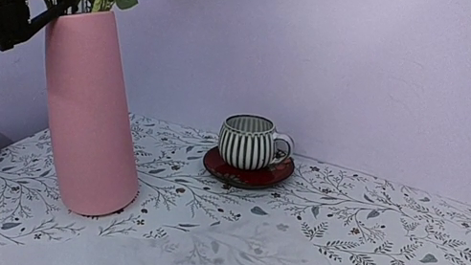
In this frame rotated by 180 degrees, is the cream mug at x=249, y=138 to the left or right of the vase at x=94, y=158? Left
Would the vase at x=94, y=158 have to move rightward in the image to sit directly above or below the cream mug at x=249, y=138? Yes
